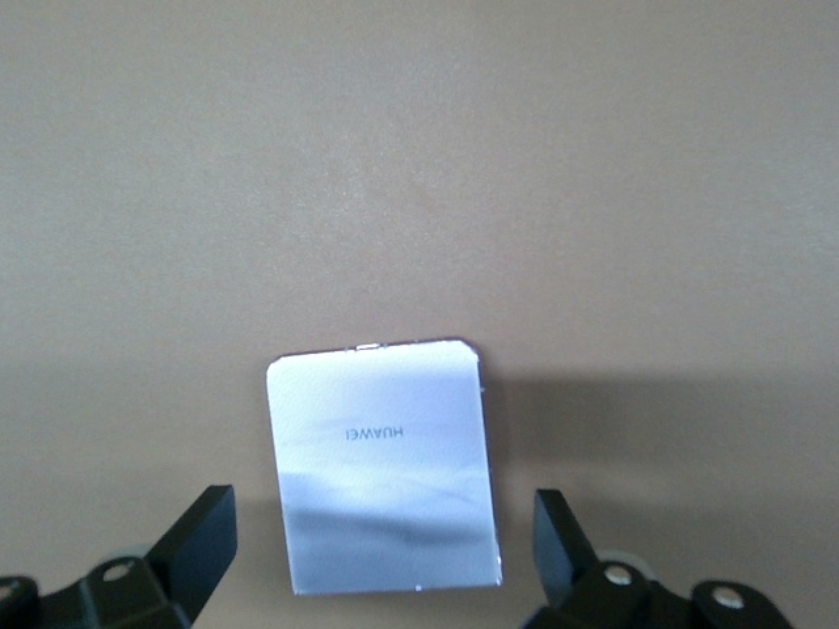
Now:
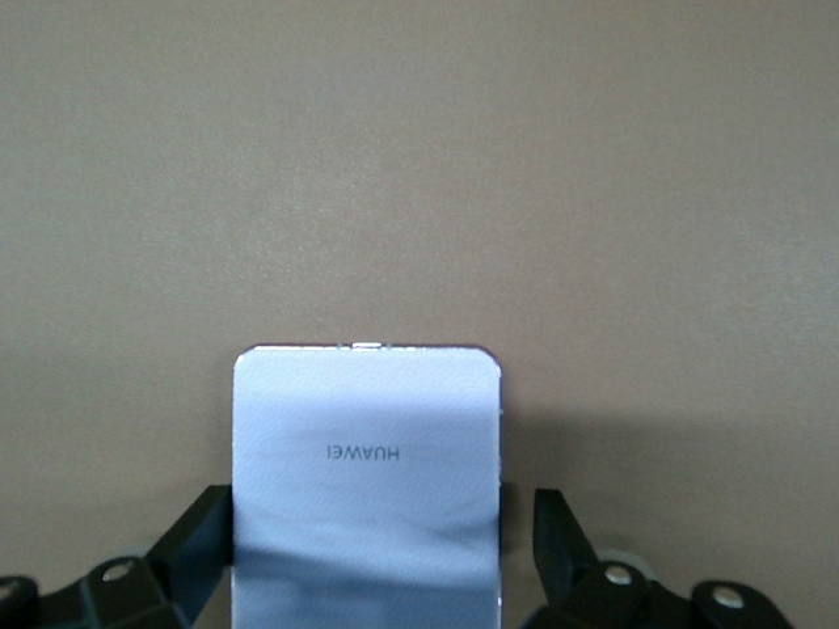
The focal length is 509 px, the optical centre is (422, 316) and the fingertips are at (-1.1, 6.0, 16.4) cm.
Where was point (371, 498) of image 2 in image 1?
[385, 467]
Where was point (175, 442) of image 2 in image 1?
[229, 436]
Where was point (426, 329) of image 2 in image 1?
[419, 327]
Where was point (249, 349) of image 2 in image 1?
[276, 359]
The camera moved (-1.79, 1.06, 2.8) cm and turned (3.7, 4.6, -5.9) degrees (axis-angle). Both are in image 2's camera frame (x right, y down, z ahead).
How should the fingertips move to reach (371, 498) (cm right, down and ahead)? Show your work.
Same point in image 1: (385, 467)
Lens distortion: small
Without the rotation = (385, 467) rotated by (-3.7, -4.6, 5.9) degrees = (325, 498)
Disparity in x = 325 - 371 = -46 px
Pixels from centre = 325 - 422 = -97 px
Depth = (focal length * move right - pixels from centre * move ahead) / disparity = (509 * (-1.79) - (-97) * 2.8) / (-46) = (-911.11 - (-271.6)) / (-46) = -639.51 / (-46) = 13.9 cm
Right of the camera = (x - centre x) * depth / focal length = (371 - 422) * 13.9 / 509 = -1.4 cm
Down from the camera = (y - centre y) * depth / focal length = (498 - 316) * 13.9 / 509 = 5.0 cm
From the fingertips = (right, down, depth) - fingertips = (-1.4, 5.0, 13.9) - (-1.1, 6.0, 16.4) = (-0.3, -1.0, -2.5) cm
Would closing now pinch that exact spot? maybe
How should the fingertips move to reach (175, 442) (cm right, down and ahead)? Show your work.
Same point in image 1: (229, 436)
Lens distortion: small
Without the rotation = (229, 436) rotated by (-3.7, -4.6, 5.9) degrees = (163, 452)
Disparity in x = 163 - 175 = -12 px
Pixels from centre = 163 - 422 = -259 px
Depth = (focal length * move right - pixels from centre * move ahead) / disparity = (509 * (-1.79) - (-259) * 2.8) / (-12) = (-911.11 - (-725.2)) / (-12) = -185.91 / (-12) = 15.5 cm
Right of the camera = (x - centre x) * depth / focal length = (175 - 422) * 15.5 / 509 = -7.5 cm
Down from the camera = (y - centre y) * depth / focal length = (442 - 316) * 15.5 / 509 = 3.8 cm
From the fingertips = (right, down, depth) - fingertips = (-7.5, 3.8, 15.5) - (-1.1, 6.0, 16.4) = (-6.4, -2.2, -0.9) cm
Would closing now pinch that exact spot? no
